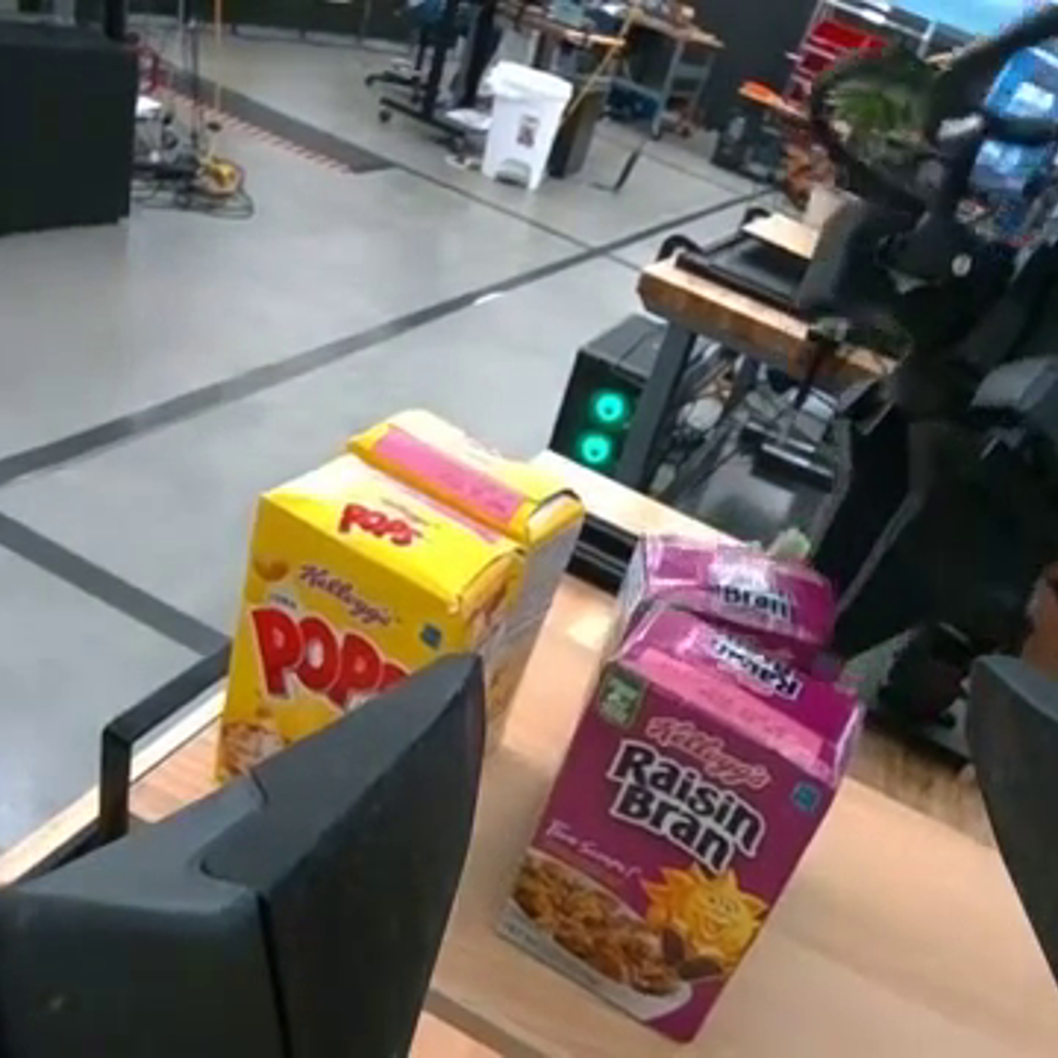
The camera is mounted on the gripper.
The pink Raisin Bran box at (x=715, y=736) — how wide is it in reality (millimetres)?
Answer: 71
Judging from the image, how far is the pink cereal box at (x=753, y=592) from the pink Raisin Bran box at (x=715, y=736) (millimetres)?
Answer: 66
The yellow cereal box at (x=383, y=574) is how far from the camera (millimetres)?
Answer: 268
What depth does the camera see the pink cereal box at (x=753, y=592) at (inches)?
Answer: 12.3
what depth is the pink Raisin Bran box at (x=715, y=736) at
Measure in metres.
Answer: 0.258
